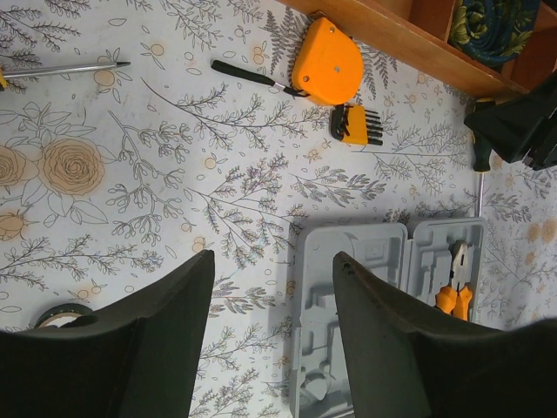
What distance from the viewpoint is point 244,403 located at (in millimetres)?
322

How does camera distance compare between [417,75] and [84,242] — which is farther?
[417,75]

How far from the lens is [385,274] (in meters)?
0.36

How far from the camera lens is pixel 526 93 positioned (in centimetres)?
31.3

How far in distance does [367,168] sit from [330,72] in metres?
0.10

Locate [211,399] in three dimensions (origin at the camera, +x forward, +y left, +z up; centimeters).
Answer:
(30.6, 6.2, -17.0)

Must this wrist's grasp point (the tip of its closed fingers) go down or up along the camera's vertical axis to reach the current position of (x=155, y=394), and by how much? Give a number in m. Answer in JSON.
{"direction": "down", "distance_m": 0.024}

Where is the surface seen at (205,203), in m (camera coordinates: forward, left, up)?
(0.275, 0.060, 0.008)

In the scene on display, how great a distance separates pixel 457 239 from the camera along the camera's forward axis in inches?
15.58

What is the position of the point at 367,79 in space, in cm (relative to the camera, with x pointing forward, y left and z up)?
(32.1, -8.3, 12.7)

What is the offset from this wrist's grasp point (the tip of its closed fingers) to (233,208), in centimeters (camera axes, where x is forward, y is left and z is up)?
(13.6, 3.5, 2.3)

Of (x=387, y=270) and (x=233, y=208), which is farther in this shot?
(x=387, y=270)

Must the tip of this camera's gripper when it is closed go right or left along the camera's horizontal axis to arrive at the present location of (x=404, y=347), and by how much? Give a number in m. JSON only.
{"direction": "right", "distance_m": 0.028}

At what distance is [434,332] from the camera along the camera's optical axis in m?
0.06

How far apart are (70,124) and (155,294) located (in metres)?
0.19

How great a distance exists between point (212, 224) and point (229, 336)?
0.344 ft

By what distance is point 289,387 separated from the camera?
34.1 cm

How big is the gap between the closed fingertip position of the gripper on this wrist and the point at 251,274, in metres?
0.16

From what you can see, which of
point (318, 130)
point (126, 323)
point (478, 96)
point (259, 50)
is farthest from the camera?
point (478, 96)

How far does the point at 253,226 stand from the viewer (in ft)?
0.97

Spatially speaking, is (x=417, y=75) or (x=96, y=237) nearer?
(x=96, y=237)

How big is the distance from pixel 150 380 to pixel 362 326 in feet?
0.19

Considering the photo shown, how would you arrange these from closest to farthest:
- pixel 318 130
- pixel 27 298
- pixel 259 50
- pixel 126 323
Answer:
pixel 126 323
pixel 27 298
pixel 259 50
pixel 318 130

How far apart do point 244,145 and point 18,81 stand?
154mm

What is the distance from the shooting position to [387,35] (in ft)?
0.94

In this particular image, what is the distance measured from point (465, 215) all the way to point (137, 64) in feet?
1.27

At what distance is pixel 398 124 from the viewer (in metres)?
0.34
